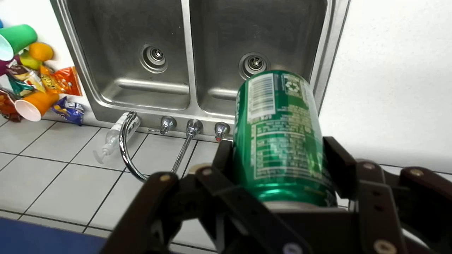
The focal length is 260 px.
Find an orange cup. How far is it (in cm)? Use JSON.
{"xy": [35, 104], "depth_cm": 89.4}
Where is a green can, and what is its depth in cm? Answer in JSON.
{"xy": [281, 173], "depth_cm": 12.1}
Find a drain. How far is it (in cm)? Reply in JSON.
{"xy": [253, 64], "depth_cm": 88.3}
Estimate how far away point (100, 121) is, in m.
1.008
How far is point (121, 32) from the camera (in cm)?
90.9
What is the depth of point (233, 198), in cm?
9.5
